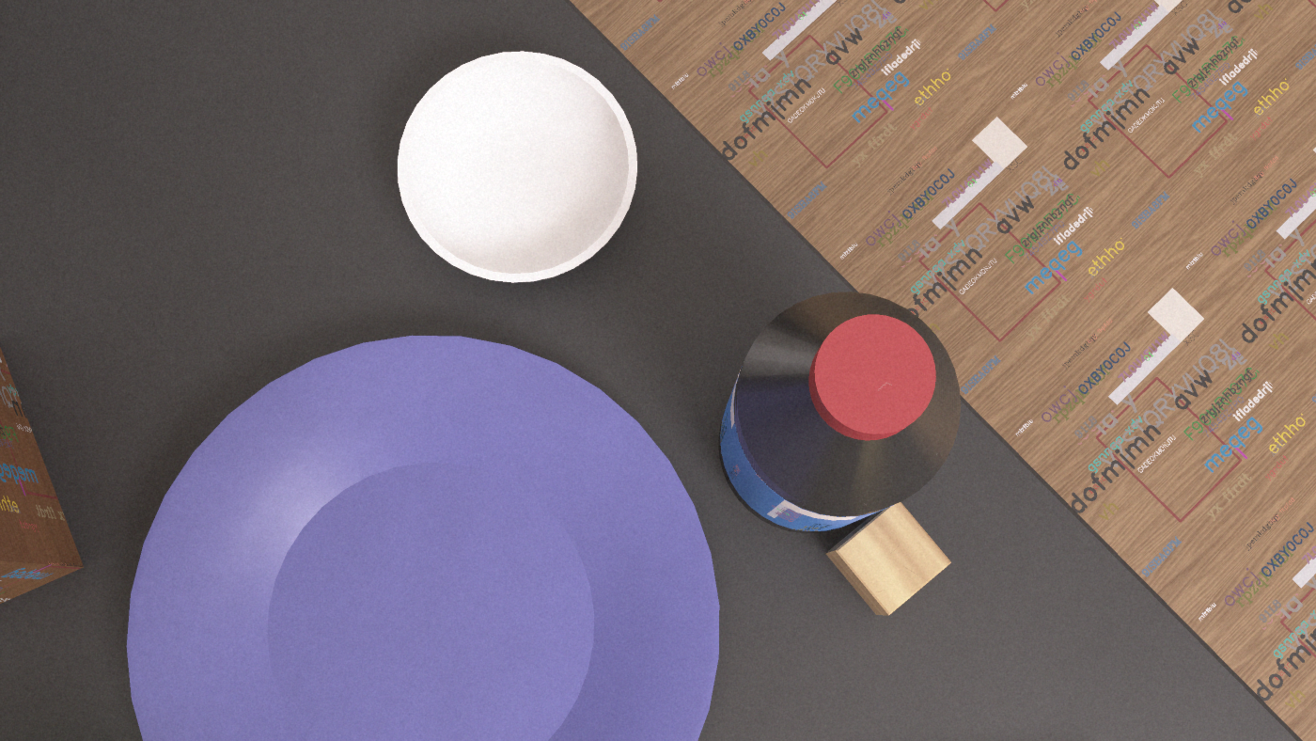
will need to grip the bowl at 517,166, how wide is it
Roughly is fine. Answer: Maybe 82 millimetres.
Which one is more distant from the lens: the bottle or the block at 888,559? Answer: The block, I'd say.
I want to know how far the bowl at 517,166 is from the block at 888,559. Roughly is fine. Answer: That's roughly 191 millimetres.
